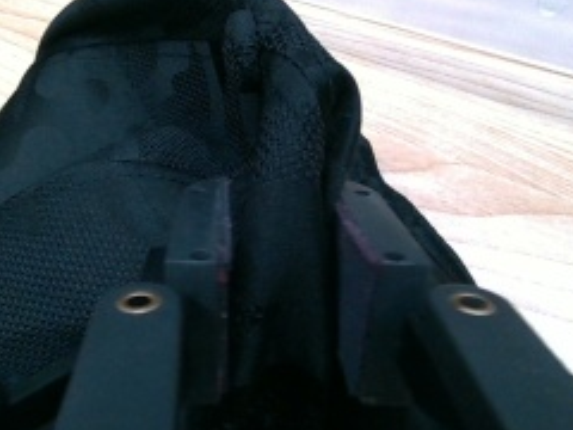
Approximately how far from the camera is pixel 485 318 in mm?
69

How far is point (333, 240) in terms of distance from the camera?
93mm

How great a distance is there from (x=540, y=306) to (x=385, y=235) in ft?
0.375

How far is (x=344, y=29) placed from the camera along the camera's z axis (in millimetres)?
255

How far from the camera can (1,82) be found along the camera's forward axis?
0.806 ft

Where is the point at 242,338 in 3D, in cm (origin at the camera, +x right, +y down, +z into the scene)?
(-0.8, 2.0, 8.6)

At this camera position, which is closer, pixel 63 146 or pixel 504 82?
pixel 63 146

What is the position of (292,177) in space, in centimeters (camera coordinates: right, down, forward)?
(0.1, -0.7, 9.2)

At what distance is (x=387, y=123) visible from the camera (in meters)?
0.220

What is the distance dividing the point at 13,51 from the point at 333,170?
23.5 cm

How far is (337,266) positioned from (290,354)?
1.7cm

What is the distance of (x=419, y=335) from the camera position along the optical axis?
7.1cm

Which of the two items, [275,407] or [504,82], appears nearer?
[275,407]

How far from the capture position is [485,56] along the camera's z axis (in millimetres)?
240

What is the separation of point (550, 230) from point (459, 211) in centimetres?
3.0

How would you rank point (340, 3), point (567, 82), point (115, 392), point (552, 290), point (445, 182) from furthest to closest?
point (340, 3)
point (567, 82)
point (445, 182)
point (552, 290)
point (115, 392)

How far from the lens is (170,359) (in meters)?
0.059

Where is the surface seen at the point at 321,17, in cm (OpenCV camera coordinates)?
(1.7, -9.9, 26.0)

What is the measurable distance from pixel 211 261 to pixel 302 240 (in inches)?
0.80

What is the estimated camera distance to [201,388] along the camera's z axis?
0.077 m

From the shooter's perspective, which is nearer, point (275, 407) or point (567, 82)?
point (275, 407)

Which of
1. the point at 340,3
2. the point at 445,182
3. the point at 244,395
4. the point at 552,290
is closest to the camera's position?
the point at 244,395

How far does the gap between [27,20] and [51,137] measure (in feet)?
0.537
